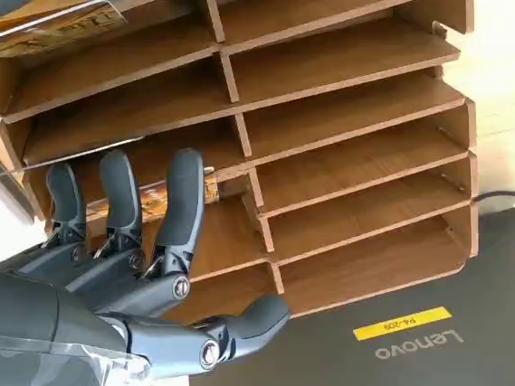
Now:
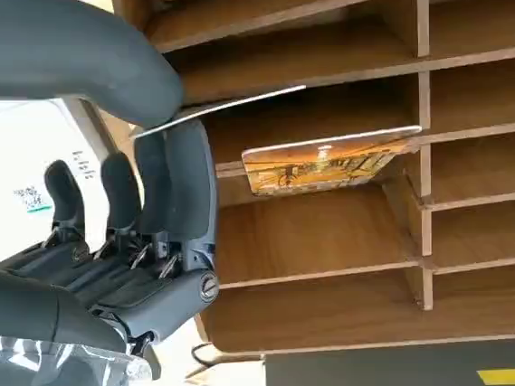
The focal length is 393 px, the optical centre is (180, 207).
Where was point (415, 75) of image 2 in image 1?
[233, 116]
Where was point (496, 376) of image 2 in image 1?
[365, 332]
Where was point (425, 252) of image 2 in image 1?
[269, 250]
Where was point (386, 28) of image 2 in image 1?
[214, 76]
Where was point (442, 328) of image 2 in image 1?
[293, 306]
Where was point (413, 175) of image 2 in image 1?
[251, 190]
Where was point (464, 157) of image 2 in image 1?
[290, 170]
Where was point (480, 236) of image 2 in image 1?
[310, 230]
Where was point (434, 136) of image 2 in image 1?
[256, 160]
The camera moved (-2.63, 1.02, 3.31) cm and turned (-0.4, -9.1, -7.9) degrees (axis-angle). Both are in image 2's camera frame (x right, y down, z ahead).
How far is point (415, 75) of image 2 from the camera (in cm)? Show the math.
In image 1: (233, 116)
Lens distortion: small
Without the rotation = (233, 116) rotated by (0.4, 9.1, 7.9) degrees = (311, 123)
Parallax in x = 311 − 415 = -104 px
Pixels from centre = 311 − 180 = 131 px
Depth = (focal length × move right − pixels from centre × move ahead) / parallax = (393 × (-2.63) − 131 × 3.31) / (-104) = (-1033.59 − 433.61) / (-104) = -1467.2 / (-104) = 14.1 cm
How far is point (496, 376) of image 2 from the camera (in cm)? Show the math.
In image 1: (365, 332)
Lens distortion: small
Without the rotation = (365, 332) rotated by (0.4, 9.1, 7.9) degrees = (426, 371)
Parallax in x = 426 − 496 = -70 px
Pixels from centre = 426 − 180 = 246 px
Depth = (focal length × move right − pixels from centre × move ahead) / parallax = (393 × (-2.63) − 246 × 3.31) / (-70) = (-1033.59 − 814.26) / (-70) = -1847.85 / (-70) = 26.4 cm
